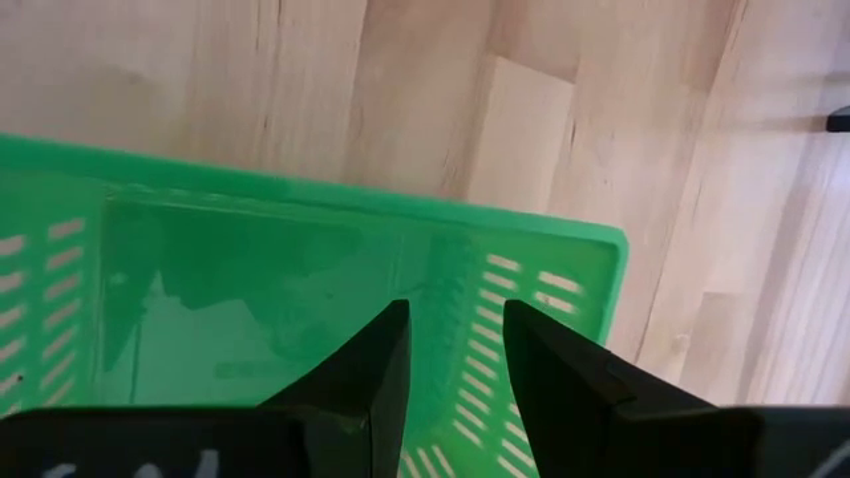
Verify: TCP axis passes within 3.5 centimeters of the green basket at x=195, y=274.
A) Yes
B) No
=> B)
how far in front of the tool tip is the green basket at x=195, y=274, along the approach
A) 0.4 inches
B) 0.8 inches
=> B)
